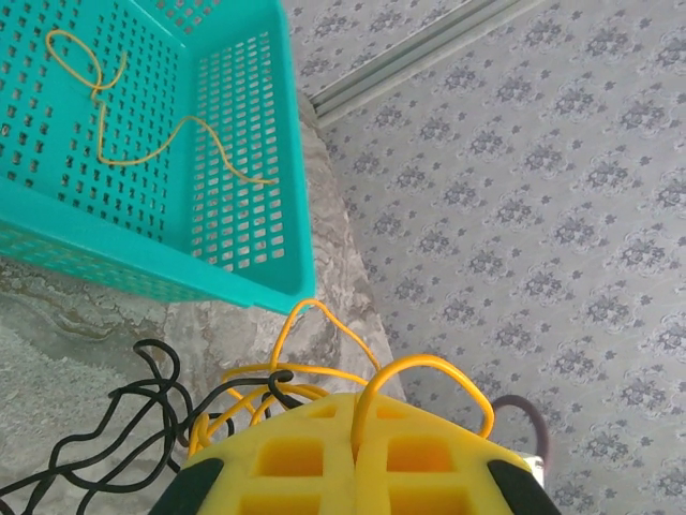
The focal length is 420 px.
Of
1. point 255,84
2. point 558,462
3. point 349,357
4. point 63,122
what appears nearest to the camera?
point 63,122

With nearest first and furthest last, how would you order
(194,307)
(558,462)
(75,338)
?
(75,338), (194,307), (558,462)

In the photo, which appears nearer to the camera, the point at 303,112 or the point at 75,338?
the point at 75,338

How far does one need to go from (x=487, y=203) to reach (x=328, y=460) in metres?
0.631

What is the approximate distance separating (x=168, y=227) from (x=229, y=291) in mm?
145

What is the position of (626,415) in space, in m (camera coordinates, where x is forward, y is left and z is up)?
(0.555, -0.371, -0.210)

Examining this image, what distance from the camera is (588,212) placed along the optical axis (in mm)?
582

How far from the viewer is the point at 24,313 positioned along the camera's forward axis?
0.223 meters

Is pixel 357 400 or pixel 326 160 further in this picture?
pixel 326 160

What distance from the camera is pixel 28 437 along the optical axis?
0.675ft

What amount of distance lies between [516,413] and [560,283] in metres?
0.200

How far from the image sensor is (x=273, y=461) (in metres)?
0.071

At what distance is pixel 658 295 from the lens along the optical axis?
0.543 metres

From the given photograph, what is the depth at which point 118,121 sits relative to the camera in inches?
12.72

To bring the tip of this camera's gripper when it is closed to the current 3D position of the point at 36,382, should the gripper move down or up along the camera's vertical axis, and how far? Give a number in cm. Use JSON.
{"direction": "down", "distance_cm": 3.0}

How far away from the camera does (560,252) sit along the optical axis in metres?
0.597

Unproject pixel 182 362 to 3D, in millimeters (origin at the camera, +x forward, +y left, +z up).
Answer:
(299, 118, -74)

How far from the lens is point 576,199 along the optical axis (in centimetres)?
59.0

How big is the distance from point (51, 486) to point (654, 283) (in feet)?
2.132

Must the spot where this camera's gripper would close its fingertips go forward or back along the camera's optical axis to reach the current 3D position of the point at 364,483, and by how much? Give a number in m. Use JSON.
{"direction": "back", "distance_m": 0.035}

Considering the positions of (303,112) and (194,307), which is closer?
(194,307)

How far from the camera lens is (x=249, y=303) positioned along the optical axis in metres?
0.223

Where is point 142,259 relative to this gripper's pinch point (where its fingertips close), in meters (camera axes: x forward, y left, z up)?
(0.081, 0.087, 0.035)

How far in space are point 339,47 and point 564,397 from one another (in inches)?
24.06

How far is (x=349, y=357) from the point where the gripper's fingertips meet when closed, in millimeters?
424

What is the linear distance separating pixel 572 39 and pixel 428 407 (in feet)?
1.941

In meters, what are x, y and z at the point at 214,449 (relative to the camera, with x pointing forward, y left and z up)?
(0.067, 0.021, -0.030)
